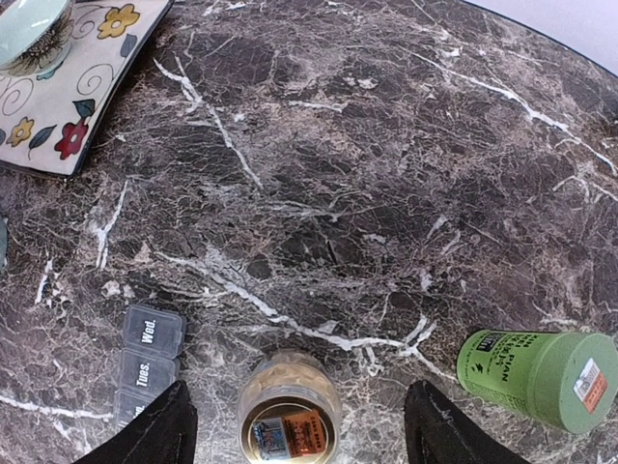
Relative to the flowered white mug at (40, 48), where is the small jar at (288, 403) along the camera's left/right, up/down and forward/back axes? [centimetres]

22.2 right, 22.3 down and 8.2 back

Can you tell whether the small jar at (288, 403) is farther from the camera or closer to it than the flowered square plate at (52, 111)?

closer

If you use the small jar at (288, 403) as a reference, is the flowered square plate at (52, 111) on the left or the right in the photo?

left

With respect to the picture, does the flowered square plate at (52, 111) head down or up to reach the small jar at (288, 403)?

down

